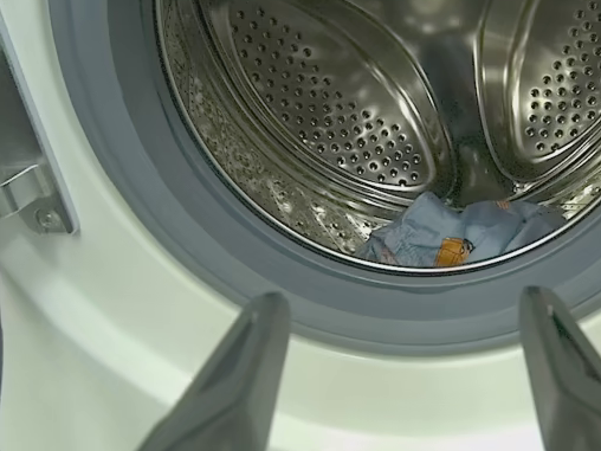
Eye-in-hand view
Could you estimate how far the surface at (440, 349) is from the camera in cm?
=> roughly 34.1 cm
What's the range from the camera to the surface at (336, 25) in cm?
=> roughly 59.5 cm
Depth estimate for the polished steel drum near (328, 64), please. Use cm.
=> roughly 61.9 cm
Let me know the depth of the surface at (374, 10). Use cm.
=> roughly 57.7 cm
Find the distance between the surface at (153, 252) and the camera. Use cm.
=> roughly 34.3 cm
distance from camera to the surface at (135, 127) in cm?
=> roughly 30.5 cm
